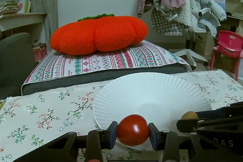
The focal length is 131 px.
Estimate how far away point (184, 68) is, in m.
0.441
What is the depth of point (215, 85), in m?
0.356
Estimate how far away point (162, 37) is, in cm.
181.9
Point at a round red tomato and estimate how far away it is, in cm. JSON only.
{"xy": [132, 130], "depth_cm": 13.0}
